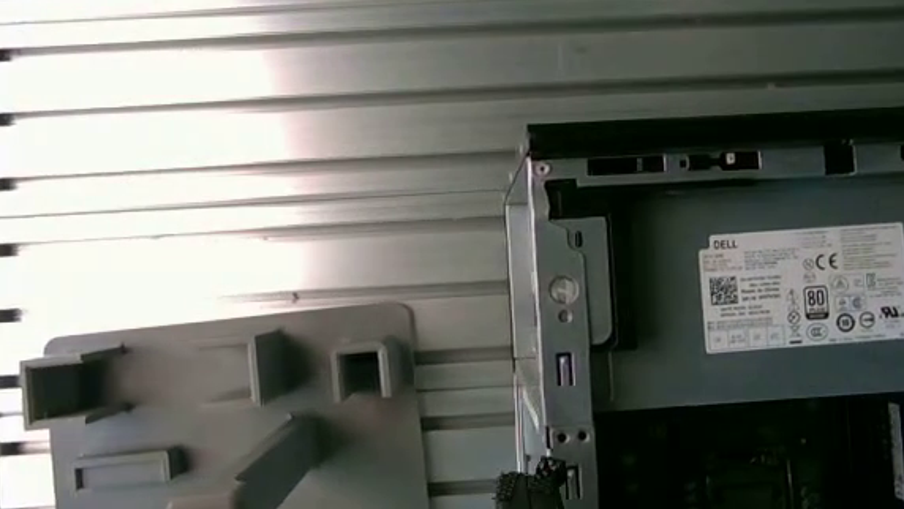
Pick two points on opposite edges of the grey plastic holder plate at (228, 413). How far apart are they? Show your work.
True size ≈ 21.6 cm
Edge pixels: (56, 477), (420, 437)
Size in the image = √((420 - 56)² + (477 - 437)²) = 366 px
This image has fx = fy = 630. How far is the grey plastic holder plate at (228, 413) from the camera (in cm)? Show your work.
Depth = focal length · true size / size in the image = 630 · 21.6 / 366 = 37.2 cm
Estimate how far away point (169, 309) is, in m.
0.377
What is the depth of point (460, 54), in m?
0.387
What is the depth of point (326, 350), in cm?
37.2
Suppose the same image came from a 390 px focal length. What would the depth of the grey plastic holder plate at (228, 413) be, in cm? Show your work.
Depth = focal length · true size / size in the image = 390 · 21.6 / 366 = 23.0 cm
